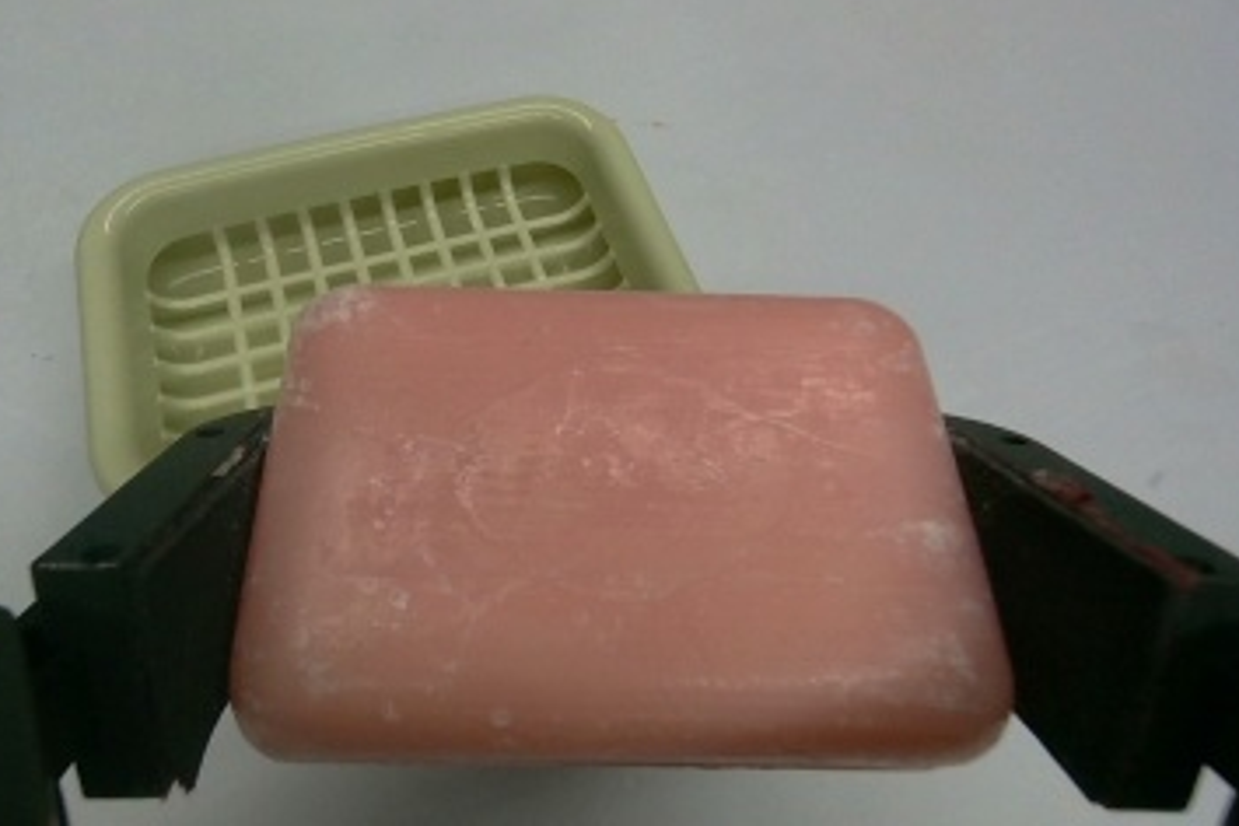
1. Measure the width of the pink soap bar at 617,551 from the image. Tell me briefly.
Measured across, the pink soap bar at 617,551 comes to 4.8 cm.
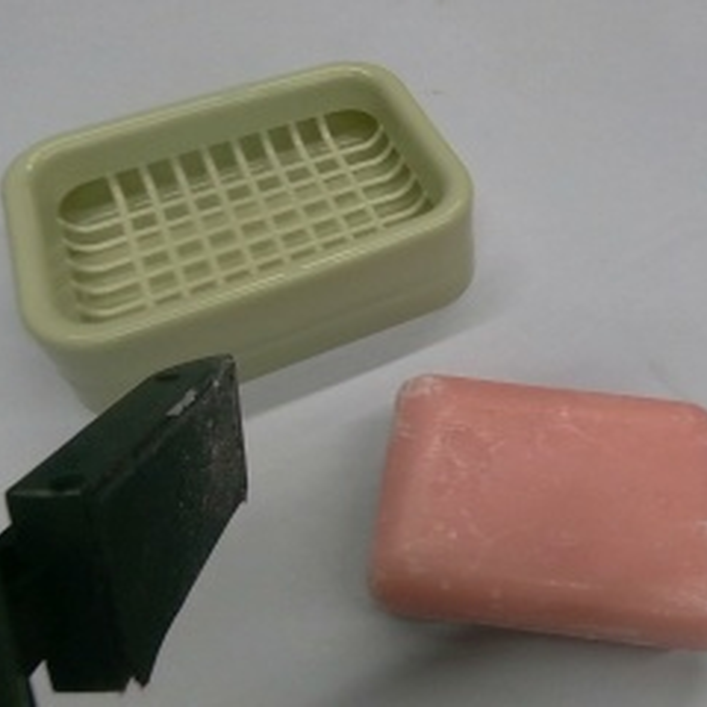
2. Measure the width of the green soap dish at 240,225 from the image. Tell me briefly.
Measured across, the green soap dish at 240,225 comes to 11.9 cm.
